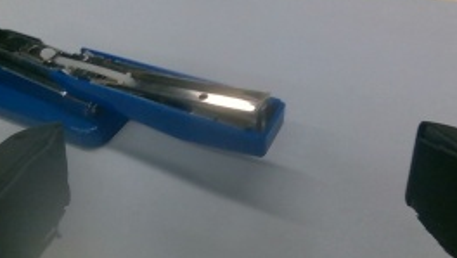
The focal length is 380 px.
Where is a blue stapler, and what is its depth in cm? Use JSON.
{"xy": [90, 90], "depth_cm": 17.7}
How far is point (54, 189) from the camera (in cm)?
7.9
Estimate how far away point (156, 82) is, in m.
0.17
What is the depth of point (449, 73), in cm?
21.1
